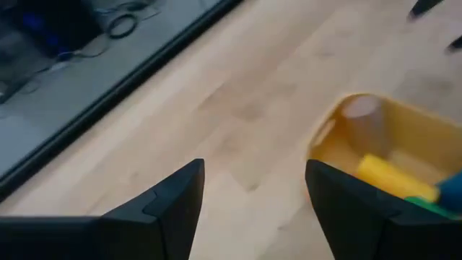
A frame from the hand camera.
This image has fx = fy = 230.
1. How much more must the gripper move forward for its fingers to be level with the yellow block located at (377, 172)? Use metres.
0.09 m
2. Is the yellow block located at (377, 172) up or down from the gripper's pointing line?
down
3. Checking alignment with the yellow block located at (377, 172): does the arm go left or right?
right
